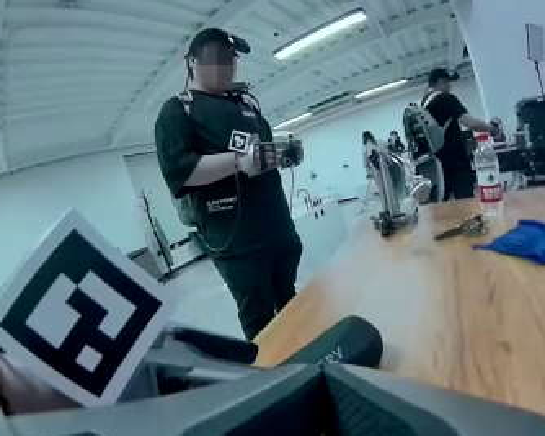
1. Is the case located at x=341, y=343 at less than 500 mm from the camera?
Yes
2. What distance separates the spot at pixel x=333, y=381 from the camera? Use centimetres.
Estimated at 8.5 cm.
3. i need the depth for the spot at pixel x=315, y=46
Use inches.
The camera is 134.6 in from the spot at pixel x=315, y=46.
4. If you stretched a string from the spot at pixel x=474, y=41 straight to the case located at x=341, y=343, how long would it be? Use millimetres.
It comes to 3640 mm.
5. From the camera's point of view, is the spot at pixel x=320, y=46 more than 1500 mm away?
Yes
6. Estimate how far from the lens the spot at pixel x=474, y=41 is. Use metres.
About 2.009 m from the camera.
